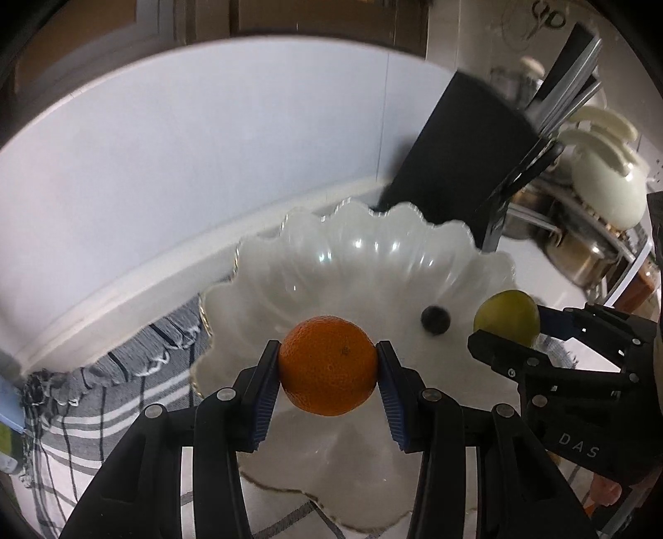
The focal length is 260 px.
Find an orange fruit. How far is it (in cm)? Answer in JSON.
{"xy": [327, 360], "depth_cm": 9.6}
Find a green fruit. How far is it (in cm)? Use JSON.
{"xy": [509, 315], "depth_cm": 12.2}
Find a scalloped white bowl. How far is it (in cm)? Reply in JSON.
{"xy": [371, 270], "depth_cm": 26.6}
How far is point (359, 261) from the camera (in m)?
0.265
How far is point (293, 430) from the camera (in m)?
0.151
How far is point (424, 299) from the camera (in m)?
0.248
